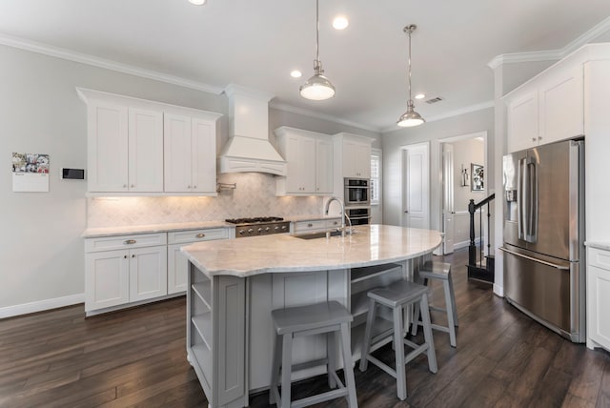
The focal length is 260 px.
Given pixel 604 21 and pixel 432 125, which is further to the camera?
pixel 432 125

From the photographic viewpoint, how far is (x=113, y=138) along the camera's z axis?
311cm

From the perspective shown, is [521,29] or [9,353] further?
[521,29]

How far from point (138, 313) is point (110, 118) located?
2272 mm

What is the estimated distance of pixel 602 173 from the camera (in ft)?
7.36

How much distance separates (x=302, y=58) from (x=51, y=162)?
126 inches

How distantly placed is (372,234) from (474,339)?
1.28 meters

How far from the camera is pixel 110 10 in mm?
2402

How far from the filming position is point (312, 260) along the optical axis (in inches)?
61.7

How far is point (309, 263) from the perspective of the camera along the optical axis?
151 cm

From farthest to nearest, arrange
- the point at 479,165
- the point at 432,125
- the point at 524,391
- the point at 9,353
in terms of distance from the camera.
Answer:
the point at 479,165
the point at 432,125
the point at 9,353
the point at 524,391

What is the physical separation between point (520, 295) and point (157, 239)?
4.20 metres

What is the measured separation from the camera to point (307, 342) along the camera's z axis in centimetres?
180

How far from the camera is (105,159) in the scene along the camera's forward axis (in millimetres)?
3078

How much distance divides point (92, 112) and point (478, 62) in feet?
15.5

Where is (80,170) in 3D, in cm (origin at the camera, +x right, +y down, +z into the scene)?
(-270, -41, 318)

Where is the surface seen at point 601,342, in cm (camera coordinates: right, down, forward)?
(243, 113, 216)

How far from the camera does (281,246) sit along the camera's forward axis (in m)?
2.01

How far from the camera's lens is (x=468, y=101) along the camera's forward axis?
4.73 metres

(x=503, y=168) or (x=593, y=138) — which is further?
(x=503, y=168)

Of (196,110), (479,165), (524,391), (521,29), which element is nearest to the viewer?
(524,391)

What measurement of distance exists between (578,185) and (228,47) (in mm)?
3726

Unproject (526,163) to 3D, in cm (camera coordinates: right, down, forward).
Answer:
(231, -42, 276)
